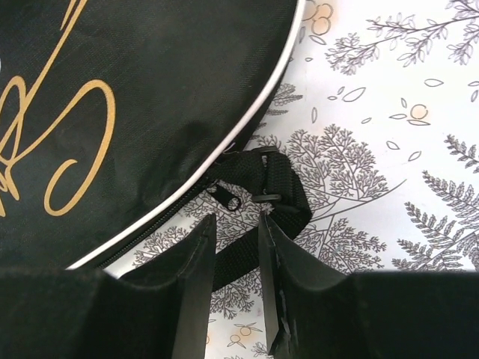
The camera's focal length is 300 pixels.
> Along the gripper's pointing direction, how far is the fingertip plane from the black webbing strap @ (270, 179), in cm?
Around 0.9 cm forward.
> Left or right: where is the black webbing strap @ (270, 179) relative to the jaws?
Right, I think.
